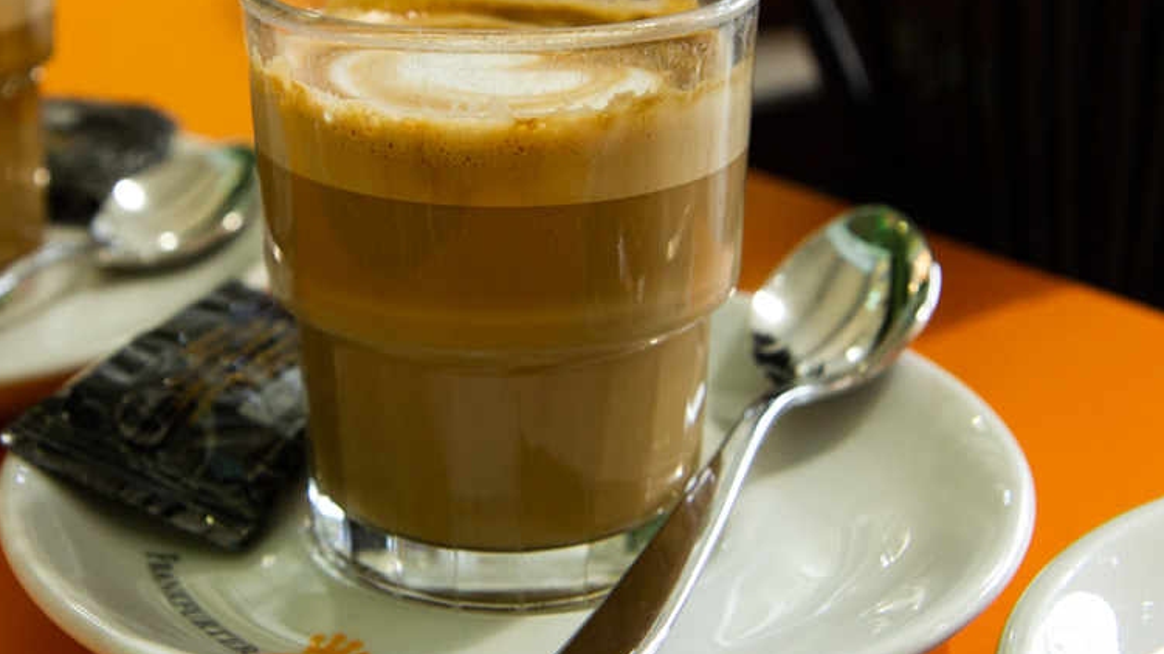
Input: Distance of the second metal spoon at (x=805, y=363) from the lens, in millimetres?
Output: 322 millimetres
Input: depth check: the clear drinking glass at (x=502, y=237) beyond pixel (x=850, y=306)? Write 1 for yes and 0 for no.
Output: 0
Input: The dark sugar packet at (x=183, y=419) is how far from the camera, in millimetres?
Output: 303 millimetres
Input: Depth to pixel (x=1040, y=174), please. Give it in millimetres.
Output: 401 millimetres
Input: Not the pixel distance, the real one: how far is the clear drinking glass at (x=502, y=237) from the dark sugar packet at (x=183, y=419), in millimetres?
Output: 66 millimetres
Input: Would you say pixel (x=493, y=2) lies more than 180 millimetres from where the camera is? Write 1 for yes and 0 for no.
Output: 1
